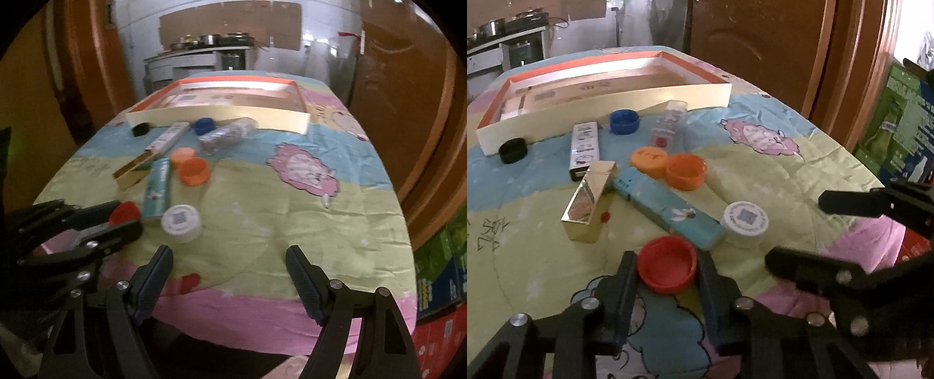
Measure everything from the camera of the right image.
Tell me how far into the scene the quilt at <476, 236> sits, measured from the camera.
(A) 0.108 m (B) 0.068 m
A

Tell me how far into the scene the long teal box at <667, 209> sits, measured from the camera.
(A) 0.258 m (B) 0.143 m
B

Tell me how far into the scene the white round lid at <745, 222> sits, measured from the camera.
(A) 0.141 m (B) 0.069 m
A

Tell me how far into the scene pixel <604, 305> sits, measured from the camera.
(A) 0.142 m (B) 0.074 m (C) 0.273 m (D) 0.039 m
B

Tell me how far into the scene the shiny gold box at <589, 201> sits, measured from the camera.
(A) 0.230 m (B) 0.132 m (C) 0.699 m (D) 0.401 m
B

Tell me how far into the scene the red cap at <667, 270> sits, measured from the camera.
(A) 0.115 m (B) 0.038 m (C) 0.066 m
A

